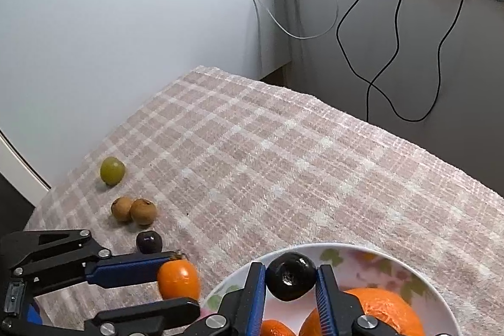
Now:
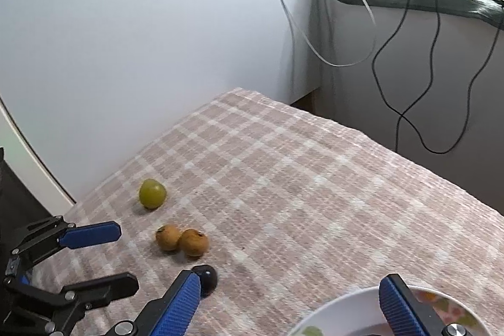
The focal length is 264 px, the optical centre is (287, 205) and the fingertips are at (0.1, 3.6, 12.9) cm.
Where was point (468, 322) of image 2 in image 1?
[417, 290]
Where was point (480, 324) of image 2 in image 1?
[434, 294]
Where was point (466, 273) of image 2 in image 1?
[422, 236]
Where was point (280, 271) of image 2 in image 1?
[219, 234]
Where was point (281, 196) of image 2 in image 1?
[226, 162]
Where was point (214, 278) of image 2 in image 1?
[158, 244]
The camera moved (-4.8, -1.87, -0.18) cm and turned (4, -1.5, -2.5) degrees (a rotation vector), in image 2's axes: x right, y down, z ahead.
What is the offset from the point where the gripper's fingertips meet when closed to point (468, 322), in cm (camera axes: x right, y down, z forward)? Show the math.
Same point in image 1: (417, 290)
Lens distortion: too large to triangulate
Estimated depth ≈ 14.4 cm
Right of the camera ≈ 13.2 cm
Down from the camera ≈ 8.6 cm
Offset = (right, down, depth) − fingertips = (13.2, 8.6, 14.4) − (0.1, 3.6, 12.9) = (13.1, 5.0, 1.5) cm
Between the fingers? no
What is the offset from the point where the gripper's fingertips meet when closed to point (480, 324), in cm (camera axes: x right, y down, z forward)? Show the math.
Same point in image 1: (434, 294)
Lens distortion: too large to triangulate
Estimated depth ≈ 13.9 cm
Right of the camera ≈ 14.2 cm
Down from the camera ≈ 8.7 cm
Offset = (right, down, depth) − fingertips = (14.2, 8.7, 13.9) − (0.1, 3.6, 12.9) = (14.1, 5.1, 1.0) cm
Between the fingers? no
